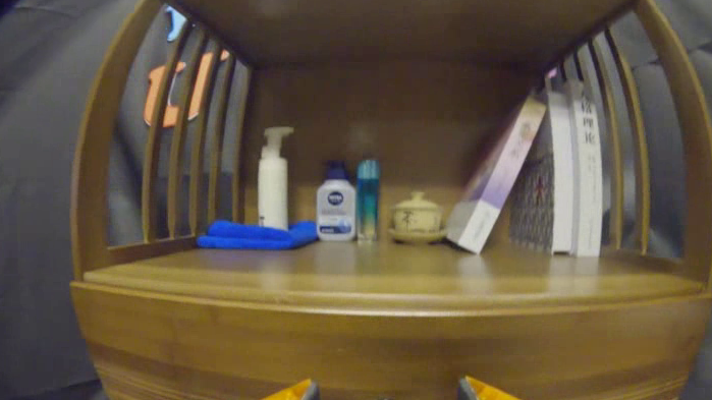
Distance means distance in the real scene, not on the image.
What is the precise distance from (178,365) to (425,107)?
596 mm

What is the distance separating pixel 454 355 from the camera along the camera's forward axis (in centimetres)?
16.3

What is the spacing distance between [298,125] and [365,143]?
0.137m

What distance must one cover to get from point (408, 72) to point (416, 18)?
0.182 meters

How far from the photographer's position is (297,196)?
2.070 ft

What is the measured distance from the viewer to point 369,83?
0.602 meters

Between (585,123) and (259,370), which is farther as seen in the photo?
(585,123)

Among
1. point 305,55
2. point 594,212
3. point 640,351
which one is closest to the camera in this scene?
point 640,351

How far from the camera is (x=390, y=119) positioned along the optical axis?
23.95 inches

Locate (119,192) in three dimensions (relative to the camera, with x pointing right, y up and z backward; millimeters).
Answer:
(-817, 74, -912)

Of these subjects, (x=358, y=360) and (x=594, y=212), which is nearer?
(x=358, y=360)

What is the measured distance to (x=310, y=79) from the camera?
0.611 metres

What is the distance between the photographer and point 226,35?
0.430 metres

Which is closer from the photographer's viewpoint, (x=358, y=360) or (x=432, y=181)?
(x=358, y=360)

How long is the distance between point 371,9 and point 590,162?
381 mm

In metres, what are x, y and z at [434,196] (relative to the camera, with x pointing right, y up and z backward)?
(0.143, 0.009, -0.592)

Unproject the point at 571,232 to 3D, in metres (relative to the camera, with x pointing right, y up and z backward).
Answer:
(0.284, -0.038, -0.365)

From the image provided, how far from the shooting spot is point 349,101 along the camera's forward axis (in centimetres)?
61.5

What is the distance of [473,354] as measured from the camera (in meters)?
0.161

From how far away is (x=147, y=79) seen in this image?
35.45 inches

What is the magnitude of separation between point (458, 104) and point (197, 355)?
60.9 centimetres

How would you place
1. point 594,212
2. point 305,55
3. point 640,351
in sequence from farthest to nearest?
point 305,55, point 594,212, point 640,351

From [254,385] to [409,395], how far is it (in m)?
0.103
